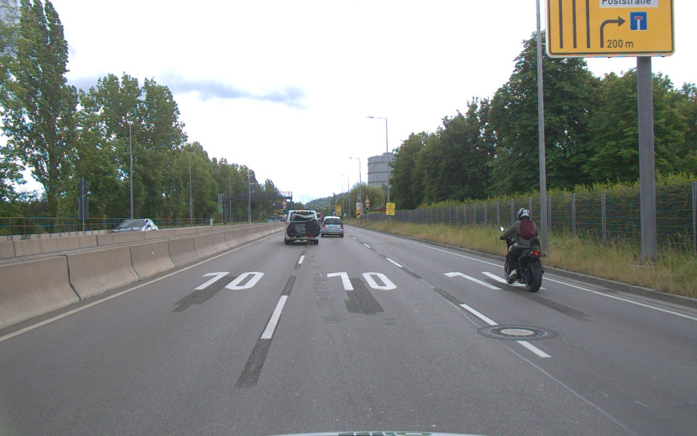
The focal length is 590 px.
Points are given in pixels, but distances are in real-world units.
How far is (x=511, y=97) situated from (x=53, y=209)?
38535mm

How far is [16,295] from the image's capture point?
855cm

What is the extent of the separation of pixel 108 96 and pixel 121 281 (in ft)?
233

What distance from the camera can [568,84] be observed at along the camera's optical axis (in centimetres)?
4063

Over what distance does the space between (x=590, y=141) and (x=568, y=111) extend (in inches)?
121

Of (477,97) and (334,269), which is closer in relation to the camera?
(334,269)

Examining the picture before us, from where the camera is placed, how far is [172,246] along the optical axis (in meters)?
17.7

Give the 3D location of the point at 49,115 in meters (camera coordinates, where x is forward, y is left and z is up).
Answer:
(50.50, 26.25, 8.14)

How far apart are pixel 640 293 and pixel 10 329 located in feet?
36.2

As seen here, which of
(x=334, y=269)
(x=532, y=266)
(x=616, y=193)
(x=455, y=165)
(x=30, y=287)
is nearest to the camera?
(x=30, y=287)

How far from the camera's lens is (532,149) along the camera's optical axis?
4238 centimetres

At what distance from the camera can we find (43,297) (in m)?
9.26

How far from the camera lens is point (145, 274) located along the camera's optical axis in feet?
46.8

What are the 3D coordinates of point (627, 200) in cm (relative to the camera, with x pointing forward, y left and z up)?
(1961, -914, 46)

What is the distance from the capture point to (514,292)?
39.8ft

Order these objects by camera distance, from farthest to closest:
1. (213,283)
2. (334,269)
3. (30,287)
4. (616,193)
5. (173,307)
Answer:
1. (616,193)
2. (334,269)
3. (213,283)
4. (173,307)
5. (30,287)

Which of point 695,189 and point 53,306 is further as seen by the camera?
point 695,189

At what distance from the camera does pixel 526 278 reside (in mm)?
12145

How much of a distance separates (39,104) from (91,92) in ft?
105

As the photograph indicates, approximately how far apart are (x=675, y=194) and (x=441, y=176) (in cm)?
5028

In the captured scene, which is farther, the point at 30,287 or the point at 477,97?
the point at 477,97

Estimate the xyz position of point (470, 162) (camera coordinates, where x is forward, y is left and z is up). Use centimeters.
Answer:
(6528, -1297, 550)

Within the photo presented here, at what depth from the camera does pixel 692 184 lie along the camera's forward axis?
16.2 meters
